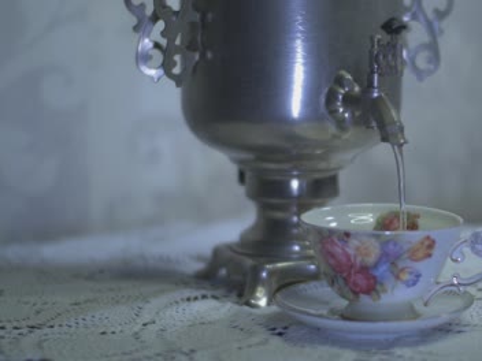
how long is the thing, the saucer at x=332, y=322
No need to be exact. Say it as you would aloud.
thirteen centimetres
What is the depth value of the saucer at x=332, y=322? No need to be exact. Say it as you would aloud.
eighty centimetres
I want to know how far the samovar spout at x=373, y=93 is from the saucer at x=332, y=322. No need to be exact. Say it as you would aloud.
eighteen centimetres
